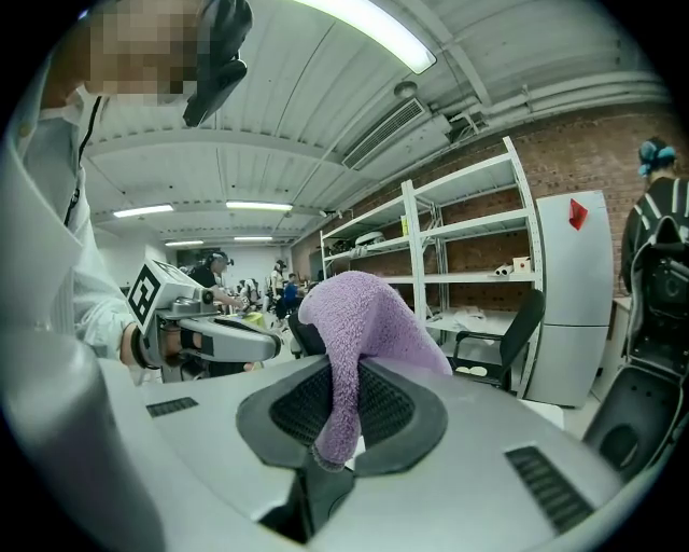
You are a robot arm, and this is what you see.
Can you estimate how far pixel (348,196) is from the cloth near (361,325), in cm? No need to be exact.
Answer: About 407cm.
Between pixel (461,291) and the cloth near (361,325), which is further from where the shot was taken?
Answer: Pixel (461,291), by depth.
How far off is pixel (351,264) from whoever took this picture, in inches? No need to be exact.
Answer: The camera is 140in from pixel (351,264).
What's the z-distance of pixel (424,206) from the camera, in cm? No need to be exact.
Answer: I'd estimate 184cm.
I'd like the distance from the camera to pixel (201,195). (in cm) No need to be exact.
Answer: Roughly 251cm.
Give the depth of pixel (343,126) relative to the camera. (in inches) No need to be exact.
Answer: Maybe 65in.
